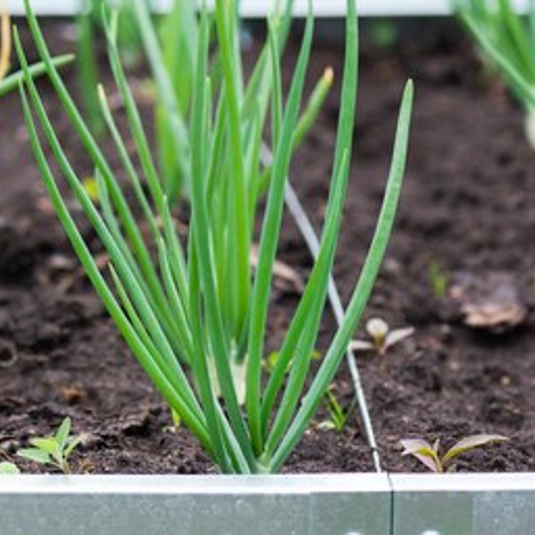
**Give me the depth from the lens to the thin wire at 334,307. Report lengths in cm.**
Roughly 154.7 cm

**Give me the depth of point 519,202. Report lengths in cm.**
Roughly 172.7 cm

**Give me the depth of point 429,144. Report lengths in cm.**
Roughly 181.6 cm

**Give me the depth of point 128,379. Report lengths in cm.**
Roughly 151.5 cm

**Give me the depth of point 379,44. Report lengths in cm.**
Roughly 193.6 cm

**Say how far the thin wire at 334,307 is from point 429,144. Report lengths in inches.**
Roughly 11.7 in

